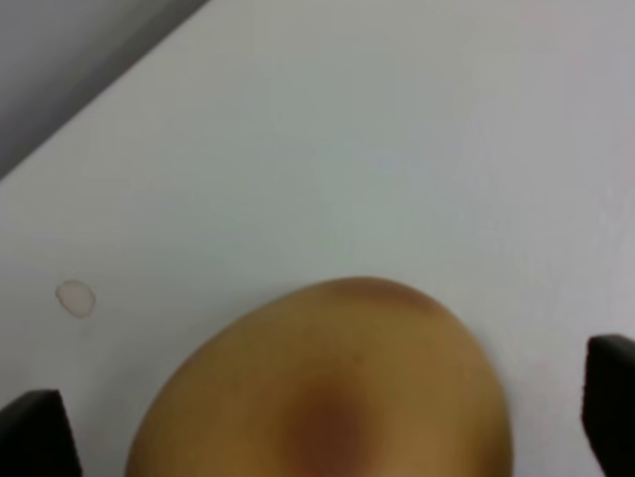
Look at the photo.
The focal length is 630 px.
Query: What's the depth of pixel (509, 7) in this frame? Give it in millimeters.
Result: 143 mm.
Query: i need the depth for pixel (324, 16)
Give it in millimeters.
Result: 145 mm.
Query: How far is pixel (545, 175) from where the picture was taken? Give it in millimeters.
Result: 134 mm.
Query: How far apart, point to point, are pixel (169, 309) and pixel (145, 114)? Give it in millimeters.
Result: 44 mm.
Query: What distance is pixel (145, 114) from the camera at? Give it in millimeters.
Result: 142 mm.
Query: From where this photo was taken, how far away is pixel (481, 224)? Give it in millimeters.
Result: 133 mm.
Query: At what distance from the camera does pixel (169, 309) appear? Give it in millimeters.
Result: 133 mm.
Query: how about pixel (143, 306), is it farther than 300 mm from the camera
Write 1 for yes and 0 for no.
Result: 0
